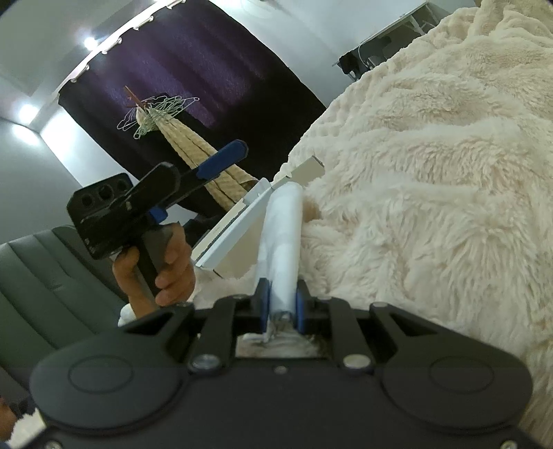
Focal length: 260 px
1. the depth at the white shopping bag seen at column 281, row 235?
About 141 millimeters.
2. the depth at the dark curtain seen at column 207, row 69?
About 2033 millimeters.
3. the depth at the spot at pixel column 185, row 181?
About 229 millimeters.
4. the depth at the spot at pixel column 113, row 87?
About 1849 millimeters.
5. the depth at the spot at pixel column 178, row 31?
About 1871 millimeters.
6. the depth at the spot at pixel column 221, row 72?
About 2071 millimeters.
